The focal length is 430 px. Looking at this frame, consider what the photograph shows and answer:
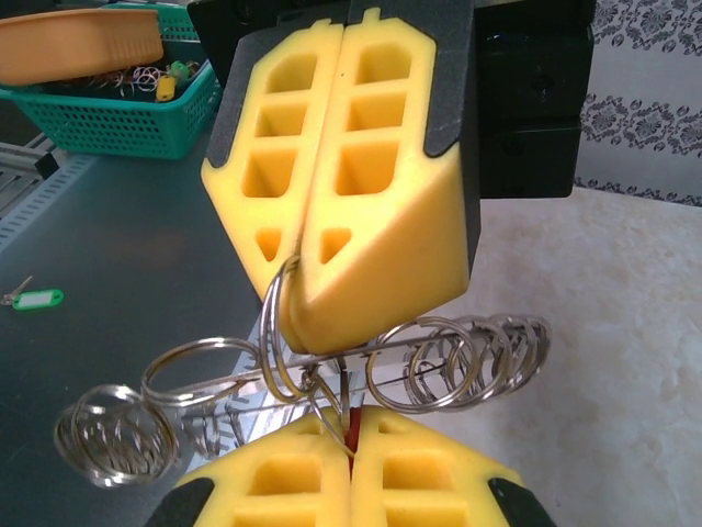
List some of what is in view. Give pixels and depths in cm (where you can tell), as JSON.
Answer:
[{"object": "green-tagged key", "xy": [38, 299], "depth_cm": 46.4}, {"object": "split ring", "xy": [274, 318]}, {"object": "orange lid", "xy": [77, 42], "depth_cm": 50.3}, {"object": "green basket", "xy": [121, 110], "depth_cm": 54.7}]

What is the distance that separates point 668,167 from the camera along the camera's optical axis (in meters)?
0.64

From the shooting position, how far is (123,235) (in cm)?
53.3

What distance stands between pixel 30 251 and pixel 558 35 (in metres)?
0.60

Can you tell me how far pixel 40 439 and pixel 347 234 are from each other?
435mm

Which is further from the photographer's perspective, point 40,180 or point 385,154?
point 40,180

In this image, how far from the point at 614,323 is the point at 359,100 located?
0.49 meters

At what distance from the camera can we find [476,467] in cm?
6.7

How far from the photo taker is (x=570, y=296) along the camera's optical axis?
0.49 metres

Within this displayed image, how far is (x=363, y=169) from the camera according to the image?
78 mm

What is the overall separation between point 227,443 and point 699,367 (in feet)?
1.53

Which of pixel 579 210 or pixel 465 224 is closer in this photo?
pixel 465 224

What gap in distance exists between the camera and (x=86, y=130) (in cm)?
58.6

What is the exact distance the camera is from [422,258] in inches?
2.91

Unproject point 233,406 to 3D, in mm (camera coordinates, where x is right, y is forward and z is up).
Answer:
(-108, 394, -127)

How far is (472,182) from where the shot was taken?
8.4cm

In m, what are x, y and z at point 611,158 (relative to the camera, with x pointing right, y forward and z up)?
(0.394, 0.647, 0.166)

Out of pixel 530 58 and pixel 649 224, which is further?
pixel 649 224
